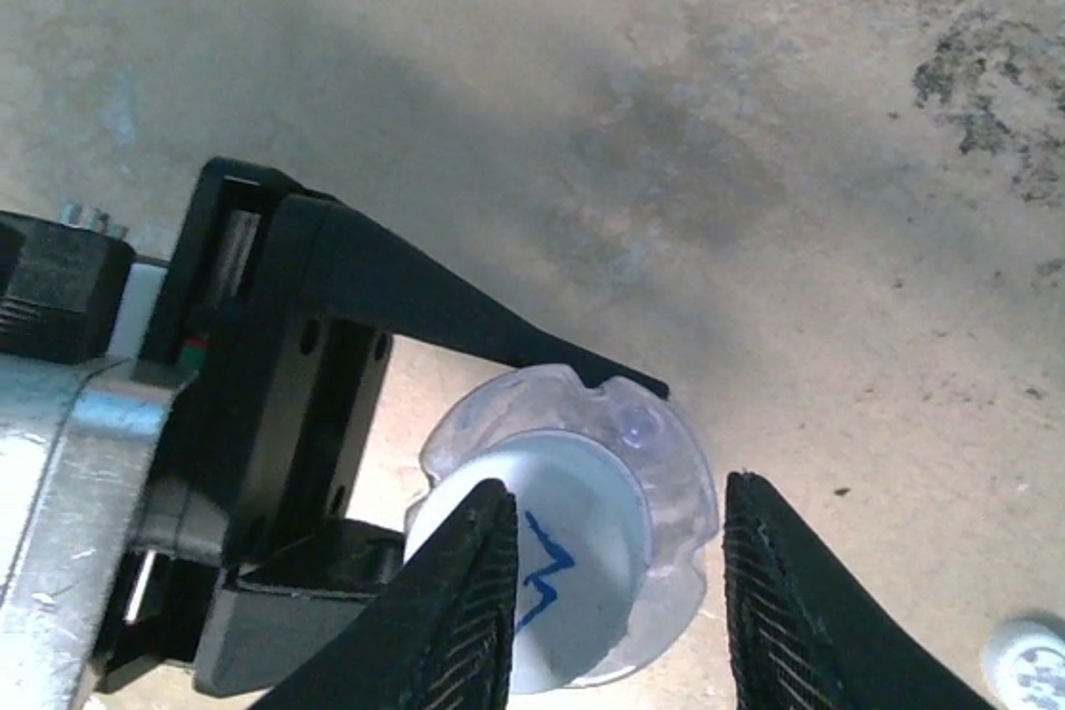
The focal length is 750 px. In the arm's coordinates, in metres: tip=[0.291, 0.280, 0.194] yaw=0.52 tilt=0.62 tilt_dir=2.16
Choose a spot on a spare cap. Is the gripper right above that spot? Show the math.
Spare cap: pixel (1035, 663)
Where the gripper would land: (626, 509)
Offset right in the image ≈ 0.129 m
Offset up in the image ≈ -0.081 m
Image right, in the arm's axes = (cos(yaw), sin(yaw)) = (cos(0.52), sin(0.52)) = (0.868, 0.497)
Image up, in the arm's axes = (-sin(yaw), cos(yaw)) = (-0.497, 0.868)
Move = offset right × image right + offset up × image up = 0.129 × (0.868, 0.497) + (-0.081) × (-0.497, 0.868) = (0.152, -0.006) m
Goal = tip + move = (0.291, 0.280) + (0.152, -0.006) = (0.443, 0.274) m
Distance to move = √(0.152² + (-0.006)²) = 0.152 m
Lined up (within 0.02 m)? 0.152 ≥ 0.02, so no
